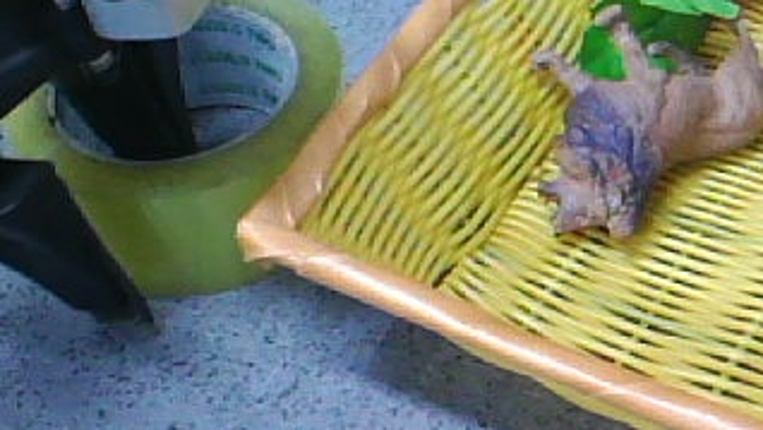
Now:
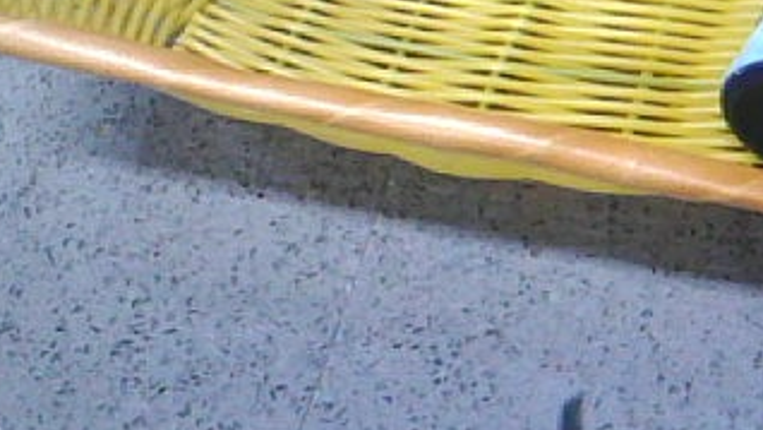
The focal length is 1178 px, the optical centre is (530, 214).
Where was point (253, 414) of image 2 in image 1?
out of view
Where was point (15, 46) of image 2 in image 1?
[332, 278]
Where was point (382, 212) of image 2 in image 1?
out of view
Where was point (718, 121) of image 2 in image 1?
out of view
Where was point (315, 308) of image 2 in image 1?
out of view
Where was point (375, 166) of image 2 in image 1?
out of view
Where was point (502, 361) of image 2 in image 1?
out of view
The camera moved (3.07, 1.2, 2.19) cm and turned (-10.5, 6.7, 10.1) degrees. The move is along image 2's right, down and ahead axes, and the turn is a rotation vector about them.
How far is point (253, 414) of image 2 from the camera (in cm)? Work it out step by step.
Same point in image 1: out of view, so can't triangulate
Depth by eye ≈ 30.5 cm
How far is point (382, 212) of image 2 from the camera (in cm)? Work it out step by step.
Same point in image 1: out of view, so can't triangulate
Depth by eye ≈ 33.5 cm
